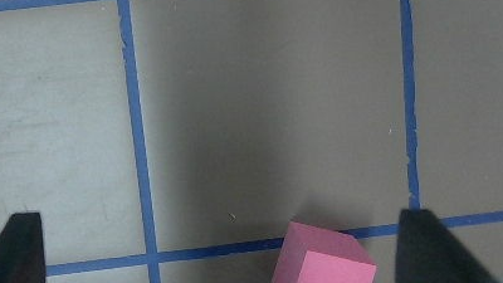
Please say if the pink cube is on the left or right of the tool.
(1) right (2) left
(1) right
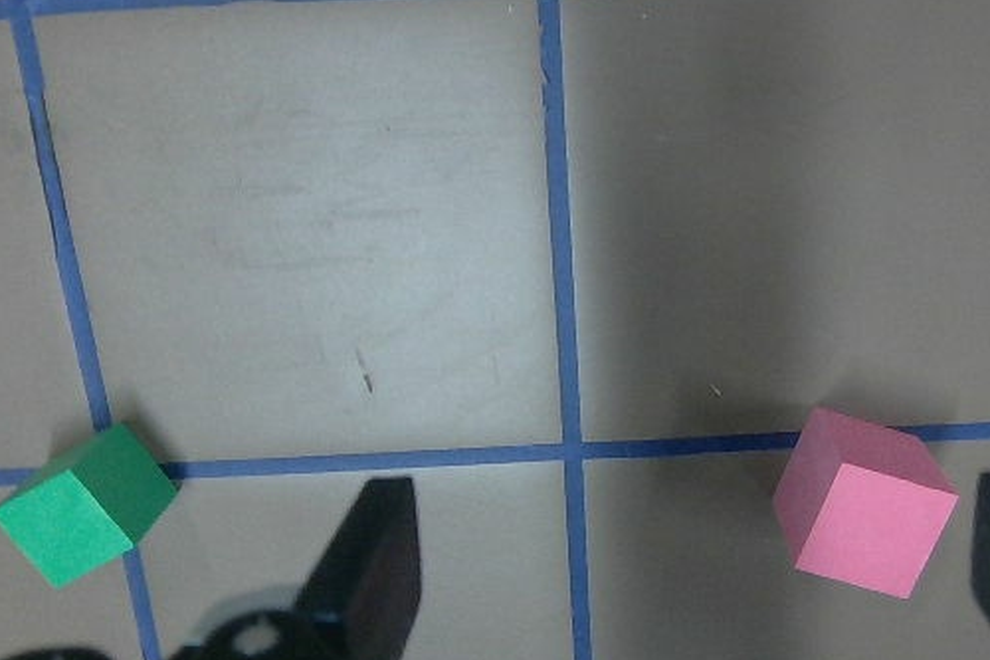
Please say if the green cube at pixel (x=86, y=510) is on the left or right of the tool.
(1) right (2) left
(2) left
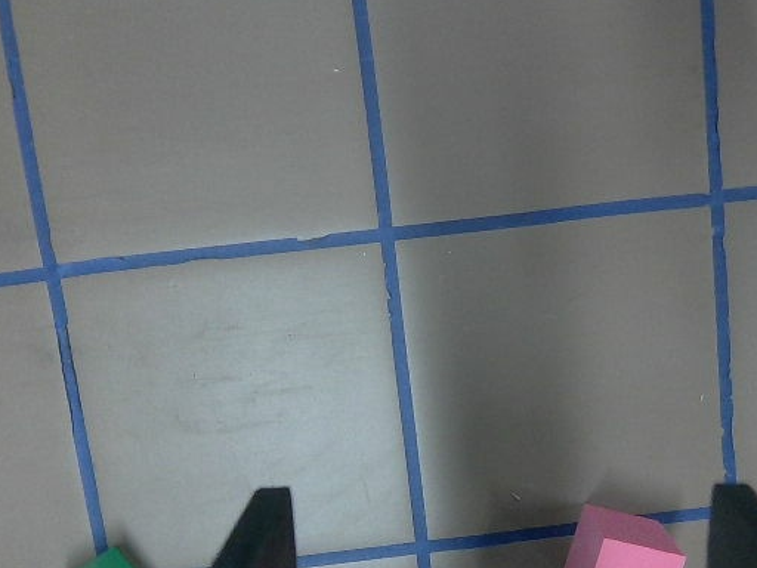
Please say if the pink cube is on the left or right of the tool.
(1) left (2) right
(2) right
